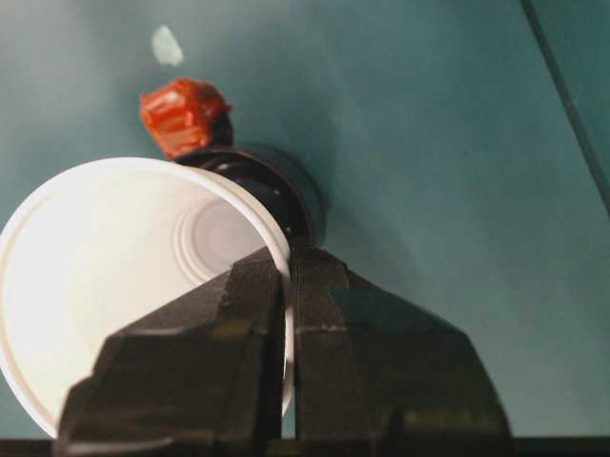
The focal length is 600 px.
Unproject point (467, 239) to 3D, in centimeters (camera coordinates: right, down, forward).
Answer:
(7.0, -0.8, 27.9)

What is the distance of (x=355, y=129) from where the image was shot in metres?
0.274

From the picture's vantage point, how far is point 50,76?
11.17 inches

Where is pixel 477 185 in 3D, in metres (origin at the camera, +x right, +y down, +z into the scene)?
(0.074, -0.033, 0.273)

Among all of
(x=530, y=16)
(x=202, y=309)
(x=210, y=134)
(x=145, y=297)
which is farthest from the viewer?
(x=530, y=16)

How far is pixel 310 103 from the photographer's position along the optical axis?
0.274m

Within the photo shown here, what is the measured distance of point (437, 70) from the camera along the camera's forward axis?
0.869 feet

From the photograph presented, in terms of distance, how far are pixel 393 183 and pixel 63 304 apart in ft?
0.558

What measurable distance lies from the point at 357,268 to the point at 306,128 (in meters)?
0.070

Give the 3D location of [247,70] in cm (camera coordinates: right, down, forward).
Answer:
(-3.2, -8.6, 27.4)

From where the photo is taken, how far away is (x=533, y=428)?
29.5 centimetres

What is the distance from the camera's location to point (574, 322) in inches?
11.09

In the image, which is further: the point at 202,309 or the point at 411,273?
the point at 411,273

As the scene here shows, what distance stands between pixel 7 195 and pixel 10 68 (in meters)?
0.063

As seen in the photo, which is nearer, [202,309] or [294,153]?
[202,309]

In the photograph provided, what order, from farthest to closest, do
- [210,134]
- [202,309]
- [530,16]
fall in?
[530,16], [210,134], [202,309]

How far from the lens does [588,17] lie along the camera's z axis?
0.254m

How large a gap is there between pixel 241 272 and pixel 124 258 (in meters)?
0.072

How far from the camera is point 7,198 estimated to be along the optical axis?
29.8 centimetres

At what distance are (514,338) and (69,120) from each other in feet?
0.787

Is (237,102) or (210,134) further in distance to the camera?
(237,102)

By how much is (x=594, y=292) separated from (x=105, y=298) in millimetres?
222

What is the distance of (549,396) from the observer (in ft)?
0.955
